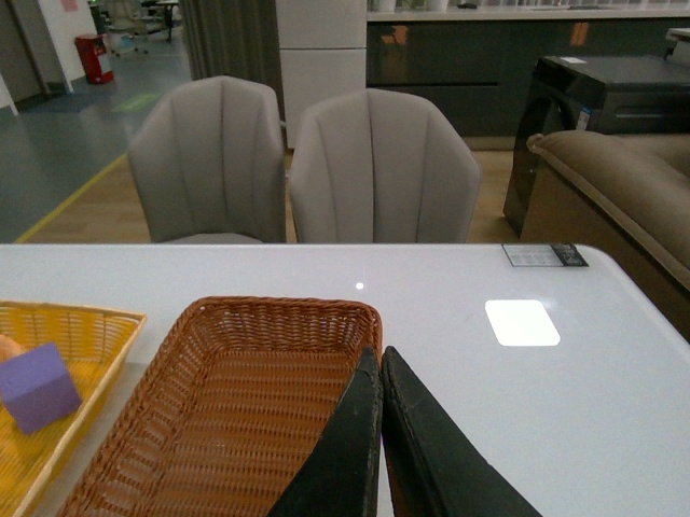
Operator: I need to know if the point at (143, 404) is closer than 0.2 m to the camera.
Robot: no
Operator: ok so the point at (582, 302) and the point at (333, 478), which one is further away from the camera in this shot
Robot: the point at (582, 302)
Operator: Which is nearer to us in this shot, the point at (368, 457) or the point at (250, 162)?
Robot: the point at (368, 457)
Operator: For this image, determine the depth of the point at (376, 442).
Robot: ~0.070 m
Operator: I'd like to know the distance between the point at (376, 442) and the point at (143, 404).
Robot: ~0.423 m
